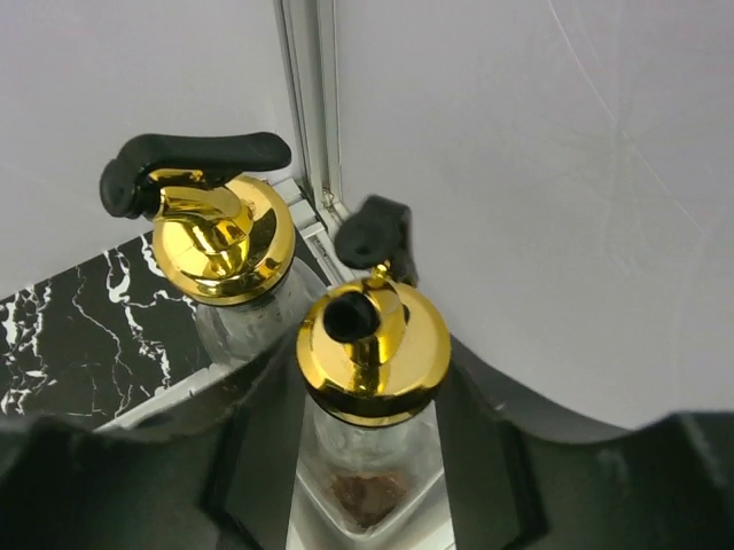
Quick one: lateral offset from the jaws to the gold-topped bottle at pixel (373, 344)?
2 mm right
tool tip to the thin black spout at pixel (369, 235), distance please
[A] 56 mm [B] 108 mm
A
